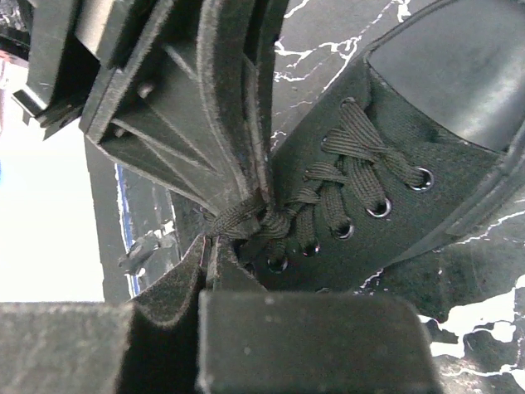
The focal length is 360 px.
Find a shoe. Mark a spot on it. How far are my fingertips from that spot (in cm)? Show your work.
Where the fingertips would meet: at (211, 241), depth ≈ 14.9 cm
Shoe: at (421, 140), depth ≈ 13.0 cm
Ahead = object depth − fingertip depth = 13.0 − 14.9 = -1.9 cm
Right of the fingertips ≈ 7.7 cm
Down from the fingertips ≈ -3.9 cm
Distance = √(ahead² + right² + down²) = √((-1.9)² + 7.7² + (-3.9)²) = 8.8 cm
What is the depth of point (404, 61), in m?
0.14
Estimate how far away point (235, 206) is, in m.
0.15
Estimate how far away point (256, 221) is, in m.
0.15
